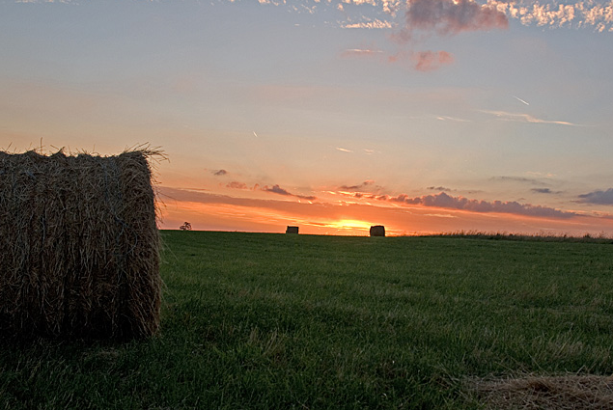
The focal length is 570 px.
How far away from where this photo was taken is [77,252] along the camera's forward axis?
23.7 feet

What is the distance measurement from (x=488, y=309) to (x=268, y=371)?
5.62 meters

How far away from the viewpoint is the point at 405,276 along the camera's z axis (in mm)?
14911

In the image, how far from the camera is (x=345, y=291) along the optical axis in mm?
11536

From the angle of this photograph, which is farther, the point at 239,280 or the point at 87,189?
the point at 239,280

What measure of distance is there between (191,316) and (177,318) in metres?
0.20

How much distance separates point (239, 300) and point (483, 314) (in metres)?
4.08

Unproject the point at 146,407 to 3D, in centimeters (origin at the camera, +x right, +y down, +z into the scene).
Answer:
(-137, 175, 523)

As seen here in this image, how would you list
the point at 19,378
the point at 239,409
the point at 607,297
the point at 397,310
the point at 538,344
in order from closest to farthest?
the point at 239,409
the point at 19,378
the point at 538,344
the point at 397,310
the point at 607,297

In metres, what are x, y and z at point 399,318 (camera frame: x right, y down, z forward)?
(1.39, 1.70, 8.57)

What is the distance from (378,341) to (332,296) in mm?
3667

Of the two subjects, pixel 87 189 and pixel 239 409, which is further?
pixel 87 189

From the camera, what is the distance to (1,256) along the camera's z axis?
283 inches

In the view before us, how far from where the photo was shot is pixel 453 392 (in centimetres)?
548

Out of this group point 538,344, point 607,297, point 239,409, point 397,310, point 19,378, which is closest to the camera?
point 239,409

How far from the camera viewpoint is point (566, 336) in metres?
7.92

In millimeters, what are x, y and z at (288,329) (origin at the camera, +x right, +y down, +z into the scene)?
(-231, 1659, 7823)

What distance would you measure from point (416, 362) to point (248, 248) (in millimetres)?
20009

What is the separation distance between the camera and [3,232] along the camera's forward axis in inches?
282

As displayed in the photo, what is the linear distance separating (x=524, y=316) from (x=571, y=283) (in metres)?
5.59

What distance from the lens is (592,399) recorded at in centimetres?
514

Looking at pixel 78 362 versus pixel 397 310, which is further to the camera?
pixel 397 310

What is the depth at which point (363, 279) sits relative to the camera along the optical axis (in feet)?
46.6
